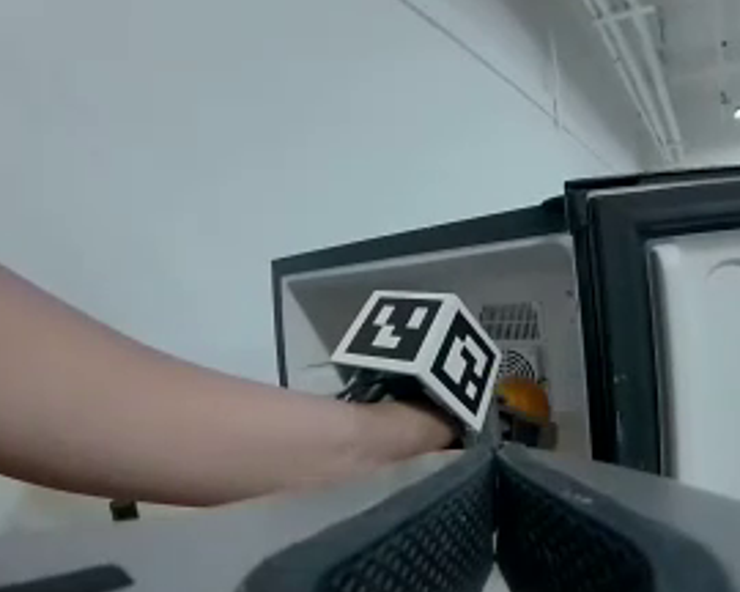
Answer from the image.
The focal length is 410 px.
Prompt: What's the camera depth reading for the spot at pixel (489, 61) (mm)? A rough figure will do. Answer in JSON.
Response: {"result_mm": 1462}

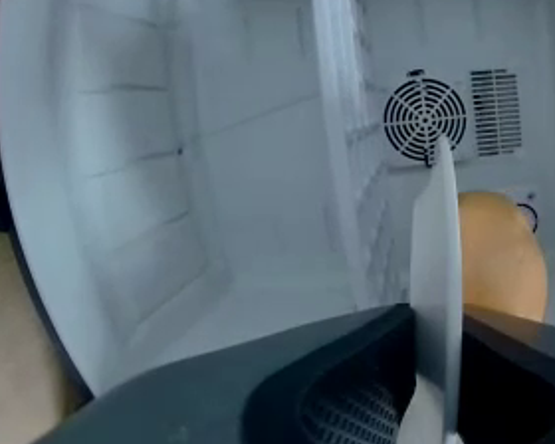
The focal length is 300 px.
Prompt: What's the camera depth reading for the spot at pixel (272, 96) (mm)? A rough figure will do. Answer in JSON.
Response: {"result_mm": 285}

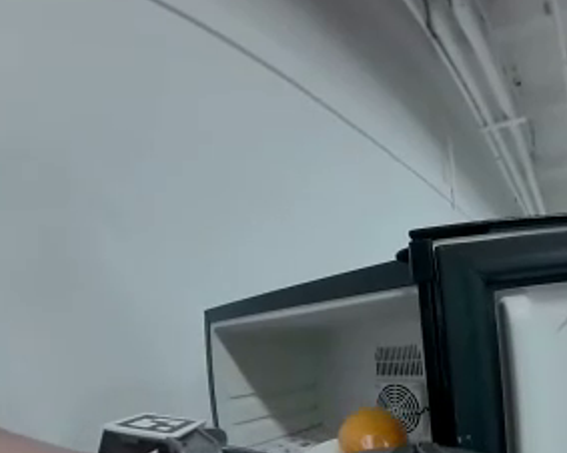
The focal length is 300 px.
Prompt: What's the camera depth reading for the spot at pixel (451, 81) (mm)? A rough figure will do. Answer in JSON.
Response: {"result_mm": 2143}

